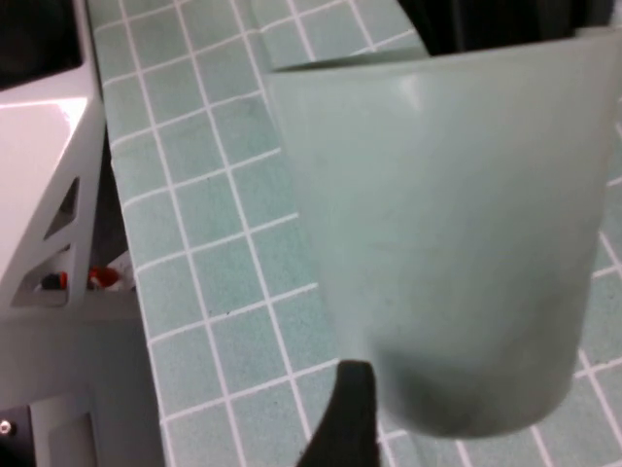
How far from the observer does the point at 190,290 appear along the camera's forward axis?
35.9 centimetres

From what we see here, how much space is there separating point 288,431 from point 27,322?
284mm

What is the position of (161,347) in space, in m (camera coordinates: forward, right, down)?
(0.351, -0.084, 0.064)

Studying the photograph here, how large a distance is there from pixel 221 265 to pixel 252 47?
15.8 cm

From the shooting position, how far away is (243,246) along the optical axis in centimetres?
36.3

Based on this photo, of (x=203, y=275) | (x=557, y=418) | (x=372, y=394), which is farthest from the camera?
(x=203, y=275)

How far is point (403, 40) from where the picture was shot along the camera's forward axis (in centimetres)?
39.0

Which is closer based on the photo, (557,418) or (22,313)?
(557,418)

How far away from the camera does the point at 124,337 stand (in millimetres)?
635

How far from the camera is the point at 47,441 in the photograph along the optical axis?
1.150 feet

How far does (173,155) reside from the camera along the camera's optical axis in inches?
15.42

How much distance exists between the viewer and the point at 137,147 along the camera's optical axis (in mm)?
398

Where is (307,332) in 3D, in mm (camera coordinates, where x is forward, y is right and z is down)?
(339, 3, 53)

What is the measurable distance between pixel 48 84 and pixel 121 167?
9.0 cm

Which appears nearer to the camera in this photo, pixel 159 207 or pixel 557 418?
pixel 557 418

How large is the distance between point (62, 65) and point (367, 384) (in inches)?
15.64

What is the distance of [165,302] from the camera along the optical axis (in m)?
0.359
